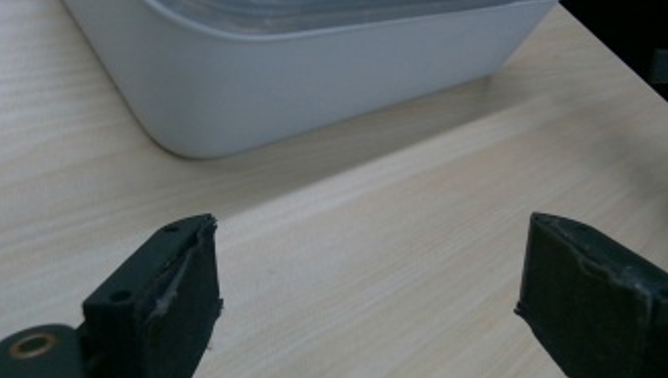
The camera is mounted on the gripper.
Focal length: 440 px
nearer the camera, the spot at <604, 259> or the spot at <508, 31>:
The spot at <604, 259>.
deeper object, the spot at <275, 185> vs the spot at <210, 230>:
The spot at <275, 185>.
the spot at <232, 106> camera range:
0.187 metres.
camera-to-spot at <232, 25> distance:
0.156 metres.
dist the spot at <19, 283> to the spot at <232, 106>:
0.102 metres.
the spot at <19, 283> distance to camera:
0.155 metres.
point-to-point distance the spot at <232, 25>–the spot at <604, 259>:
0.135 metres.
